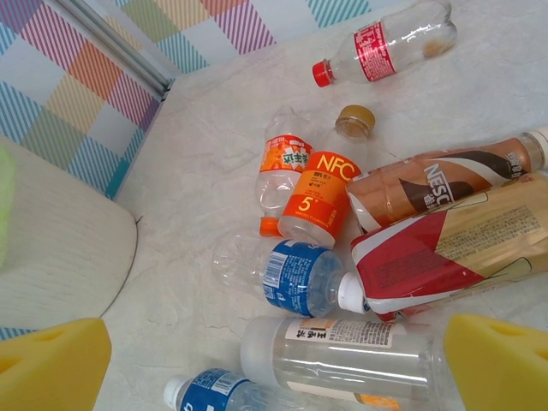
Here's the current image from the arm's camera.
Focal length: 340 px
To swap the places of the brown Nescafe bottle near (437, 187) and the blue-labelled bottle near (300, 274), which way in the image must the blue-labelled bottle near (300, 274) move, left or right?

Right.

Suppose someone pokes the brown Nescafe bottle near (437, 187) so it slides right in the picture; does it go toward the centre or away from the centre of the frame?

Away from the centre.

